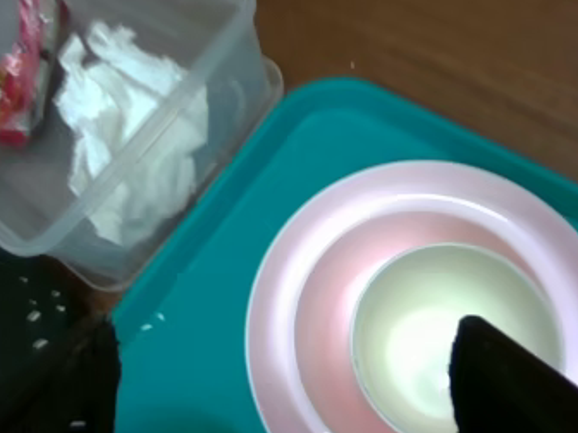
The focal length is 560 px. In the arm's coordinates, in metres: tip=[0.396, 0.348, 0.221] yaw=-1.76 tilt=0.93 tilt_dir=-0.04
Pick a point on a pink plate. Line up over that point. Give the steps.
Pink plate: pixel (408, 205)
Spot straight below the gripper: (362, 406)
Error right in the picture ≈ 0.032 m
Error up in the picture ≈ 0.106 m
Picture right, in the arm's axes = (cos(yaw), sin(yaw)) = (cos(-1.76), sin(-1.76)) = (-0.188, -0.982)
Picture up, in the arm's axes = (-sin(yaw), cos(yaw)) = (0.982, -0.188)
Move = error right × picture right + error up × picture up = 0.032 × (-0.188, -0.982) + 0.106 × (0.982, -0.188) = (0.098, -0.051) m
Target = tip + move = (0.396, 0.348) + (0.098, -0.051) = (0.494, 0.297) m
Length of the move = √(0.098² + (-0.051)²) = 0.110 m
Lined up before the move (within 0.02 m)? 0.110 ≥ 0.02, so no
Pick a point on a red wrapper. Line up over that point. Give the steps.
Red wrapper: pixel (2, 109)
Spot straight below the gripper: (362, 406)
Error right in the picture ≈ -0.250 m
Error up in the picture ≈ 0.195 m
Picture right, in the arm's axes = (cos(yaw), sin(yaw)) = (cos(-1.76), sin(-1.76)) = (-0.188, -0.982)
Picture up, in the arm's axes = (-sin(yaw), cos(yaw)) = (0.982, -0.188)
Move = error right × picture right + error up × picture up = -0.250 × (-0.188, -0.982) + 0.195 × (0.982, -0.188) = (0.238, 0.209) m
Target = tip + move = (0.396, 0.348) + (0.238, 0.209) = (0.634, 0.557) m
Length of the move = √(0.238² + 0.209²) = 0.317 m
Lined up before the move (within 0.02 m)? 0.317 ≥ 0.02, so no
